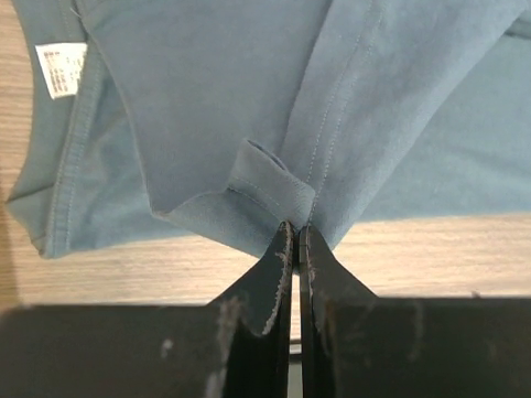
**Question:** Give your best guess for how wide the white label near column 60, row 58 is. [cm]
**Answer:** 2.0 centimetres

